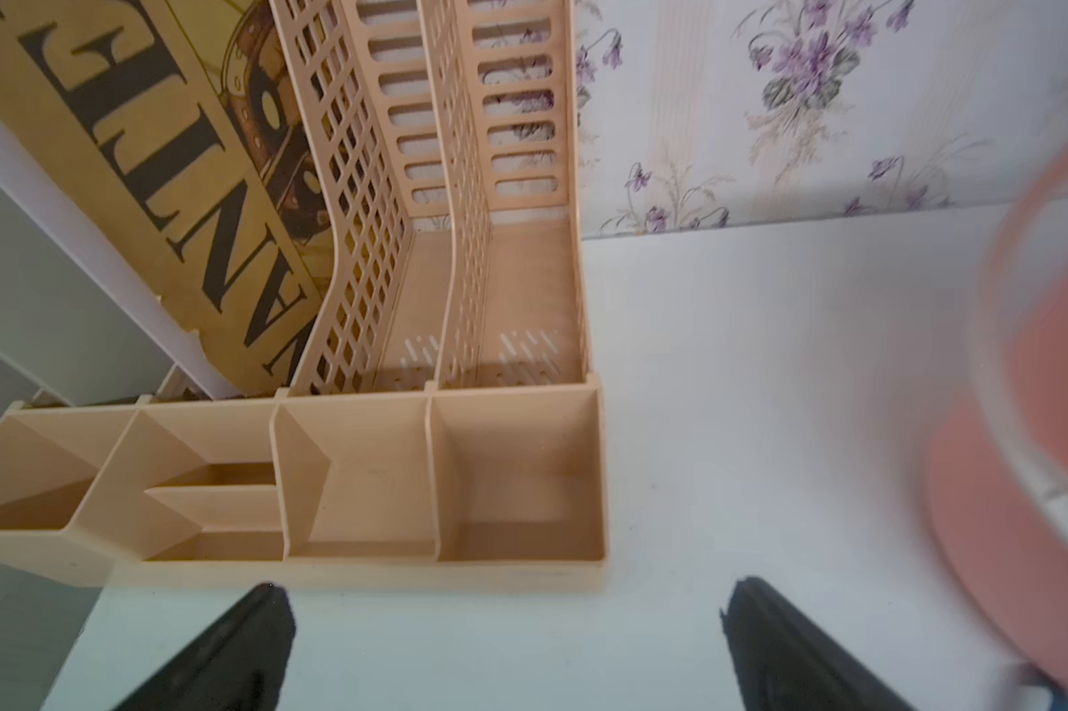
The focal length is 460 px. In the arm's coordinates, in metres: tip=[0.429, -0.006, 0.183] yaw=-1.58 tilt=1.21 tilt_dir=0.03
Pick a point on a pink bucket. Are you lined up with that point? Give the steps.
Pink bucket: pixel (1050, 448)
Where the gripper would land if lowered vertically: (548, 706)
Offset right in the picture ≈ 0.186 m
Offset up in the picture ≈ 0.055 m
Picture right, in the arm's axes = (cos(yaw), sin(yaw)) = (cos(-1.58), sin(-1.58)) = (-0.009, -1.000)
Picture up, in the arm's axes = (-sin(yaw), cos(yaw)) = (1.000, -0.009)
Move = offset right × picture right + offset up × picture up = 0.186 × (-0.009, -1.000) + 0.055 × (1.000, -0.009) = (0.053, -0.186) m
Target = tip + move = (0.429, -0.006) + (0.053, -0.186) = (0.482, -0.192) m
Length of the move = √(0.053² + (-0.186)²) = 0.193 m
Lined up (within 0.02 m)? 0.193 ≥ 0.02, so no
